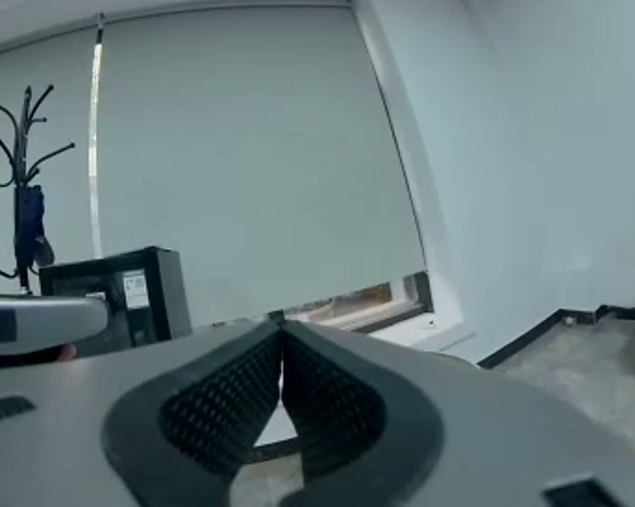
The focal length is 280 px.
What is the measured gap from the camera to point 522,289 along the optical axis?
1637mm

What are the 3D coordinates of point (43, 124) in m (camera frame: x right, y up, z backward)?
(-1.547, 0.645, -1.037)

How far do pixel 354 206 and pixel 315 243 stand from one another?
30.0 cm

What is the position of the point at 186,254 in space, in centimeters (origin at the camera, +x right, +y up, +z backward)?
(-63.4, -2.1, -128.7)

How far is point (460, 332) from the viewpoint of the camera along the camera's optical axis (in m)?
1.493

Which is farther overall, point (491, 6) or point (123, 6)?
point (491, 6)

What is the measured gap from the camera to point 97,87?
110.9cm

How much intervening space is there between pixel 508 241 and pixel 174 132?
202.8cm

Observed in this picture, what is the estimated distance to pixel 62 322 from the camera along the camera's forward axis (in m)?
0.134

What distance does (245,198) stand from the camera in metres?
1.359

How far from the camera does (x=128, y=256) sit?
2.347 feet

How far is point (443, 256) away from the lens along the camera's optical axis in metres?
1.523

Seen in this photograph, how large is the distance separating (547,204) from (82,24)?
339.4 centimetres

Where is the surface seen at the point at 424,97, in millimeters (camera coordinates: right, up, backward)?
(655, 886, -1436)

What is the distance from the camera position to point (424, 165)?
57.88 inches

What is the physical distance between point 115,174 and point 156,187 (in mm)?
237

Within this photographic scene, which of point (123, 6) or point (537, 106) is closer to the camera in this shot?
point (123, 6)

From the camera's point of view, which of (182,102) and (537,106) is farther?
(537,106)

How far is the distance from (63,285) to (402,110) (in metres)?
1.791

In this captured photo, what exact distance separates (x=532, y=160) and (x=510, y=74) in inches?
26.37

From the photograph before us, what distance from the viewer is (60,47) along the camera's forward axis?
100.9 centimetres
